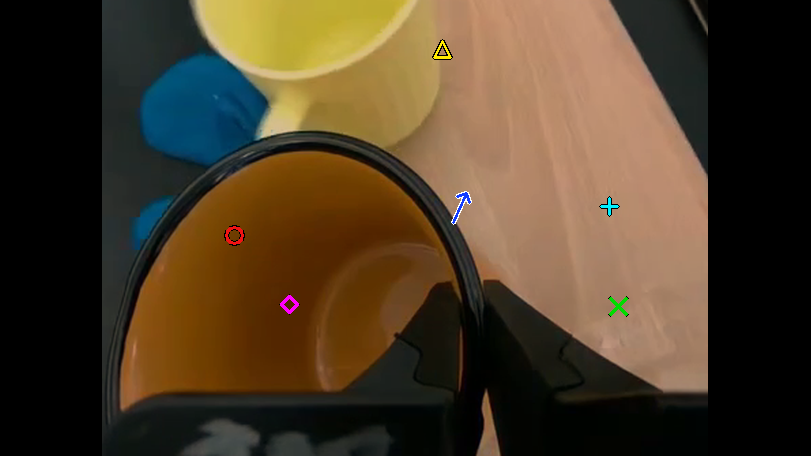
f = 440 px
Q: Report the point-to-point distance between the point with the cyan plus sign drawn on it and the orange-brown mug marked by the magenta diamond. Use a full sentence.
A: In the real scene, the point with the cyan plus sign drawn on it and the orange-brown mug marked by the magenta diamond are separated by 16.6 centimetres, point to point.
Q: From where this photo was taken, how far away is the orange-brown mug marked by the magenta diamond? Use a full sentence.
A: The picture puts the orange-brown mug marked by the magenta diamond at a depth of 14.5 centimetres.
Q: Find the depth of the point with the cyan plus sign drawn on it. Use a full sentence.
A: The estimated depth of the point with the cyan plus sign drawn on it from the camera is 22.2 centimetres.
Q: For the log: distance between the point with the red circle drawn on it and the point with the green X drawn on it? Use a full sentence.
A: From the point with the red circle drawn on it to the point with the green X drawn on it it is 17.8 centimetres.
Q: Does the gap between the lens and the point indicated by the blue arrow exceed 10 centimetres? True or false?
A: True.
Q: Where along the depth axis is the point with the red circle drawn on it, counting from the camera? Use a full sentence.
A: The camera's distance to the point with the red circle drawn on it comes out to 12.9 centimetres.
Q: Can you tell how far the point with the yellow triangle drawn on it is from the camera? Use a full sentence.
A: The range from the camera to the point with the yellow triangle drawn on it is 25.8 centimetres.
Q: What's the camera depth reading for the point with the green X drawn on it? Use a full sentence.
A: The point with the green X drawn on it appears at a camera distance of 21.1 centimetres.
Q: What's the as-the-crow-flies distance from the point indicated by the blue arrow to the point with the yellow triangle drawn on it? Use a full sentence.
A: In the real scene, the point indicated by the blue arrow and the point with the yellow triangle drawn on it are separated by 9.0 centimetres, point to point.
